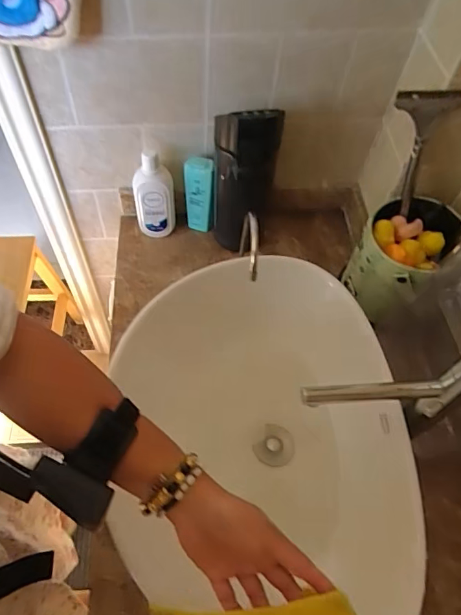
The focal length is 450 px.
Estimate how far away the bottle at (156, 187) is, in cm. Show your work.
Endpoints: (149, 148), (157, 237)
Real span ≈ 17.5 cm
Span in pixels = sqrt((157 - 149)^2 + (237 - 148)^2) = 89 px
Depth = focal length * real span / span in pixels = 450 * 17.5 / 89 = 88.5 cm
